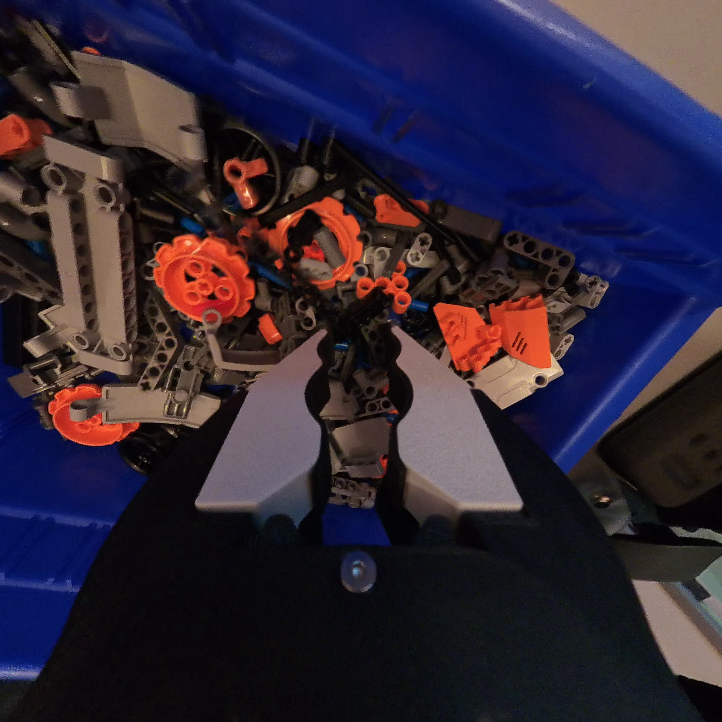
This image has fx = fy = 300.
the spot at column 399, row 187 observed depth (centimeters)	12.3
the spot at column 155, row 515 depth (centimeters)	6.1
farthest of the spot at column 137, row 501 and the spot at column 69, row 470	spot at column 69, row 470
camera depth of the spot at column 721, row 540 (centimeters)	50.2
